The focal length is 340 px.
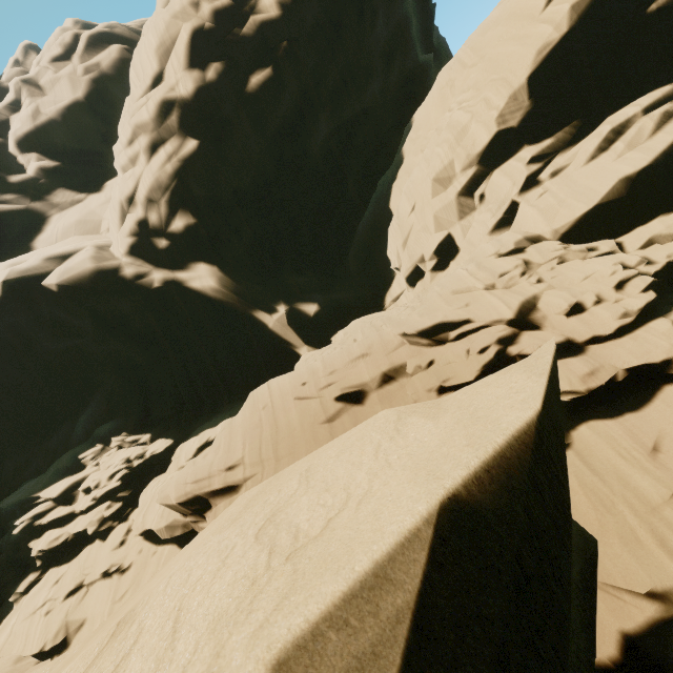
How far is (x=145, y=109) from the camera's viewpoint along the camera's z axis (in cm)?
2325

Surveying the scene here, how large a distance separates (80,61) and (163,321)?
33401 millimetres

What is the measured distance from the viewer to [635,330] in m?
8.42

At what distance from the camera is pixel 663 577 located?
18.6ft

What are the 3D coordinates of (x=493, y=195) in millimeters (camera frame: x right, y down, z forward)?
(6369, -5730, 13633)

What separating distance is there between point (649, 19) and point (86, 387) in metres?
35.0

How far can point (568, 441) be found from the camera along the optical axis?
8.07 meters

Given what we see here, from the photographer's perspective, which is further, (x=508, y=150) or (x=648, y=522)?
(x=508, y=150)

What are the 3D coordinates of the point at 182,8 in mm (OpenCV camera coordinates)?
(-11202, -23819, 24469)

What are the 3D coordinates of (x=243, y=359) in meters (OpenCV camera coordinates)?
(-5.85, 1.42, 21.16)

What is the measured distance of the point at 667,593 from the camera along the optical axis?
561cm

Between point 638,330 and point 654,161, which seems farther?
point 654,161

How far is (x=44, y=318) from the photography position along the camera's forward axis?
21.9 m

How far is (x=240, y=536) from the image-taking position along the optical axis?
1.23 m

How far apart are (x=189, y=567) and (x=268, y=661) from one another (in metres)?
0.72

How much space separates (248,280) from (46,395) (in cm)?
1615

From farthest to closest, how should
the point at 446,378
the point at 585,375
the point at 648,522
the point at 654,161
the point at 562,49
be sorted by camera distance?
the point at 562,49 → the point at 654,161 → the point at 446,378 → the point at 585,375 → the point at 648,522

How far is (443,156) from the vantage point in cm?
1453

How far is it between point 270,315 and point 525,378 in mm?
20028

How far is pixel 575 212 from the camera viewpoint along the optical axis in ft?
37.5

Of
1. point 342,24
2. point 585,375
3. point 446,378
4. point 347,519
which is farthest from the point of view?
point 342,24

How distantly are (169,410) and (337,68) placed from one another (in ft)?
87.9
